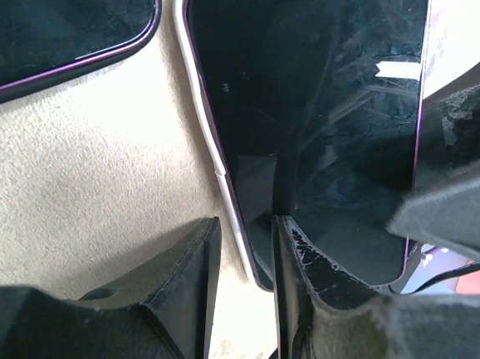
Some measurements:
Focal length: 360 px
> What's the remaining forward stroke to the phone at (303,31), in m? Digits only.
0.031
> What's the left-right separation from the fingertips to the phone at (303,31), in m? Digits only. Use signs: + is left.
-0.020
